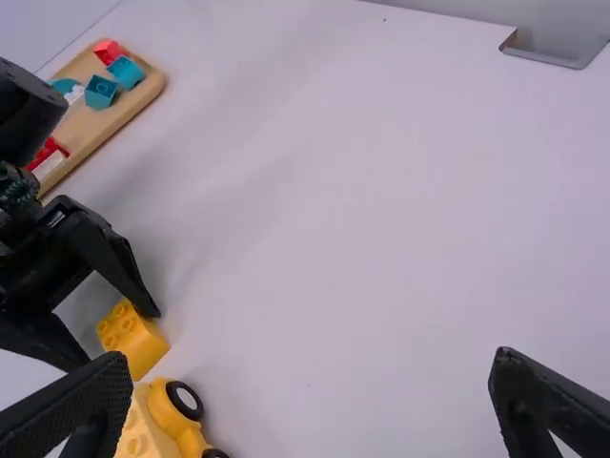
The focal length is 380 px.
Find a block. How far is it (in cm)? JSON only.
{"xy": [132, 334], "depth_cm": 25.5}
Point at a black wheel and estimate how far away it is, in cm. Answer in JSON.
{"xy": [183, 396], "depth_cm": 22.1}
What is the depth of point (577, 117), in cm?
23.9
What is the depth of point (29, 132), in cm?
26.1
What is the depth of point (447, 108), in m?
0.28
